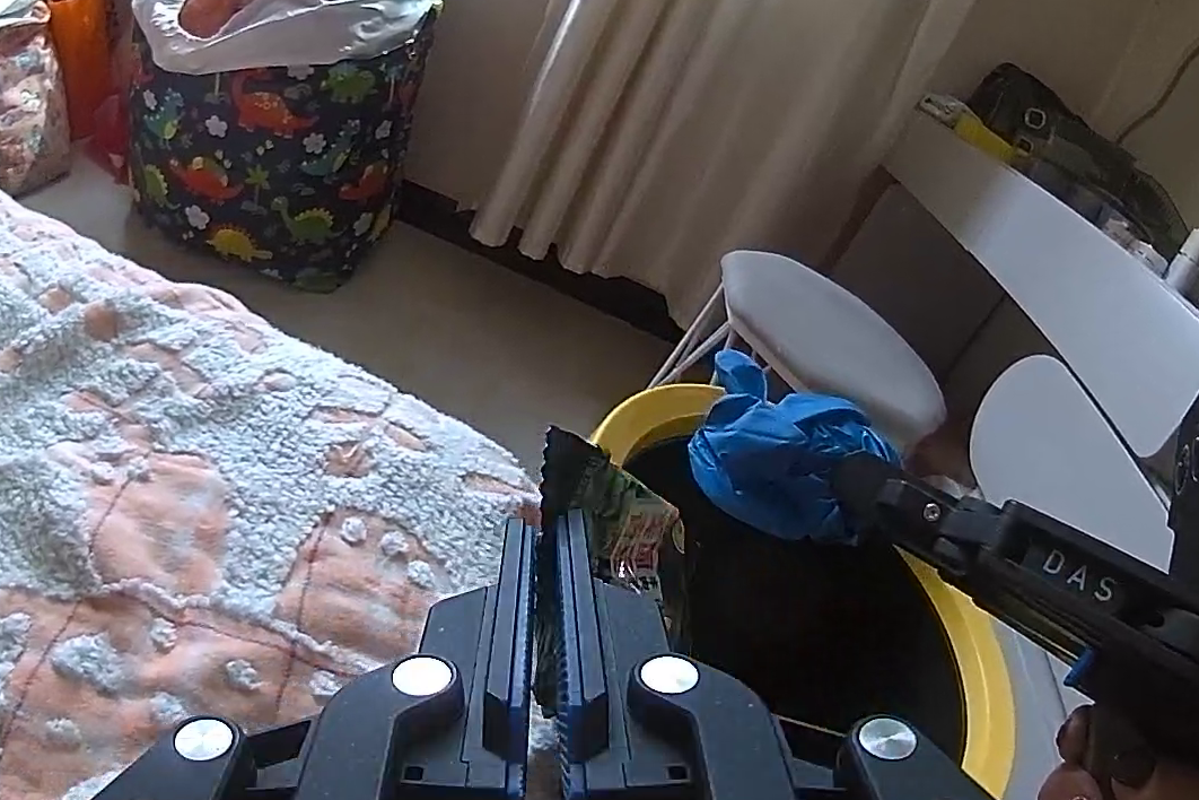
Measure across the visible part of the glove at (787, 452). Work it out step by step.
Actual size: about 5.1 cm
Edges: (753, 529), (814, 393)
Apparent size = sqrt((814 - 753)^2 + (529 - 393)^2) = 149 px
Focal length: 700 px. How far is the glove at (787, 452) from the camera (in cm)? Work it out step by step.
Distance = focal length * actual size / apparent size = 700 * 5.1 / 149 = 24.0 cm
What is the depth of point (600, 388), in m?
1.297
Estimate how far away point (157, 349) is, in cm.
26.6
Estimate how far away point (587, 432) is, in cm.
119.3
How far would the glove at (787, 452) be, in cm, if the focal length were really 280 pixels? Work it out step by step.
Distance = focal length * actual size / apparent size = 280 * 5.1 / 149 = 9.6 cm
